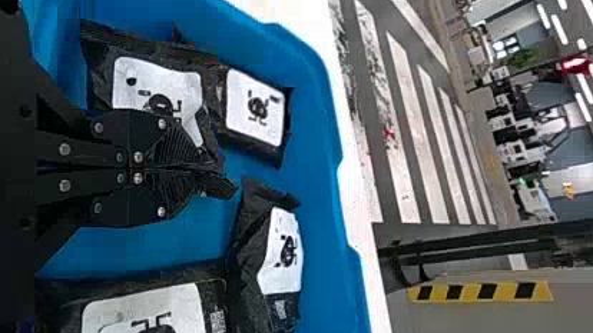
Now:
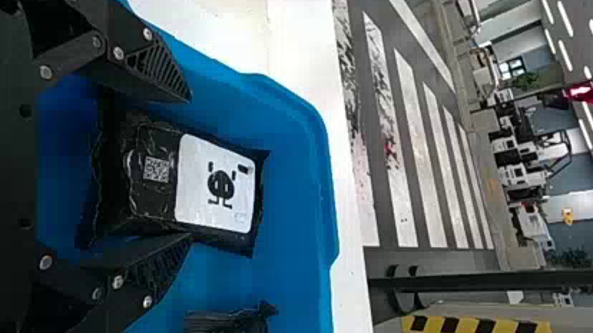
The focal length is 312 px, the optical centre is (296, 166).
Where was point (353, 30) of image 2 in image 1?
[345, 15]
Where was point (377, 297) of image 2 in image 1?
[384, 269]
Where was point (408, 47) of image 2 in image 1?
[401, 31]
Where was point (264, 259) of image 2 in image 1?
[286, 169]
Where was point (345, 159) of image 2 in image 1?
[344, 111]
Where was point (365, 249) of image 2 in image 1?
[370, 225]
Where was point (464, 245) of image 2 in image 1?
[466, 220]
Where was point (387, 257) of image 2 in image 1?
[391, 233]
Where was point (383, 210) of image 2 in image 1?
[384, 190]
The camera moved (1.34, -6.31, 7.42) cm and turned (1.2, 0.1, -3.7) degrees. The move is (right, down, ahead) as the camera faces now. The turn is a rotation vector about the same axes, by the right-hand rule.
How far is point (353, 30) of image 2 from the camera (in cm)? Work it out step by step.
Same point in image 1: (345, 15)
Lens distortion: small
Without the rotation = (345, 15) rotated by (-1.2, -0.1, 3.7) degrees = (353, 26)
Shift in y = 26 - 30 = -4 px, too small to triangulate
Depth by eye ≈ 268.5 cm
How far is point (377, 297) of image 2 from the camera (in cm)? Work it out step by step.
Same point in image 1: (384, 269)
Lens distortion: small
Without the rotation = (384, 269) rotated by (-1.2, -0.1, 3.7) degrees = (377, 282)
Shift in y = 282 - 297 = -15 px
Pixels from centre = 282 - 166 = 116 px
Depth = (focal length * move down - pixels from centre * move ahead) / shift = (312 * (-6.31) - 116 * 7.42) / (-15) = (-1968.72 - 860.72) / (-15) = -2829.44 / (-15) = 188.6 cm
